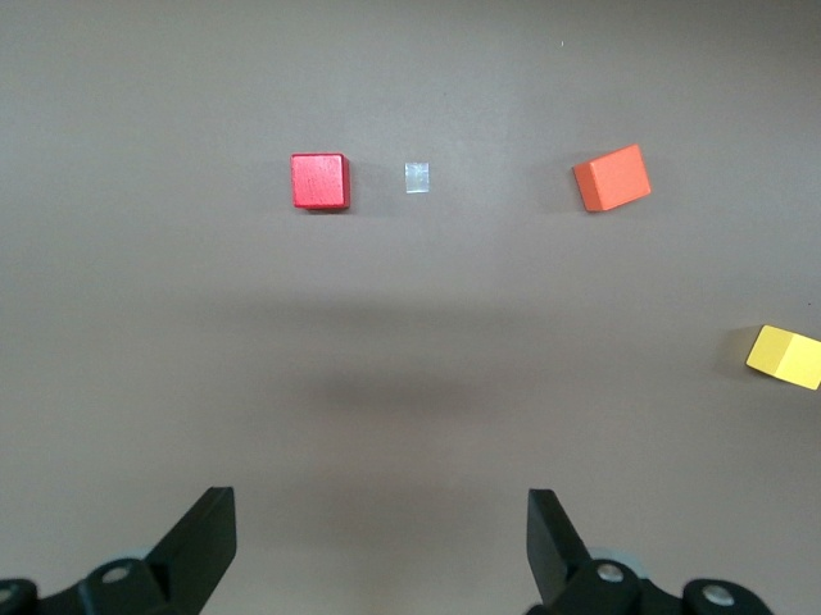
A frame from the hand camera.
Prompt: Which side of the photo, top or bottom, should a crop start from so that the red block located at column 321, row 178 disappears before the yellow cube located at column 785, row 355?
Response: Top

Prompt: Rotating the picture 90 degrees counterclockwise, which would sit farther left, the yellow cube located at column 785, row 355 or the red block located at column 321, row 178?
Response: The red block

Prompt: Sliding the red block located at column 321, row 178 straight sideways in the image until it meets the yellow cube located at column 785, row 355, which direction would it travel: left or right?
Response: Right

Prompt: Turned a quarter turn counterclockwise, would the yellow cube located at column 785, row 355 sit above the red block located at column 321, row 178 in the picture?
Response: Yes

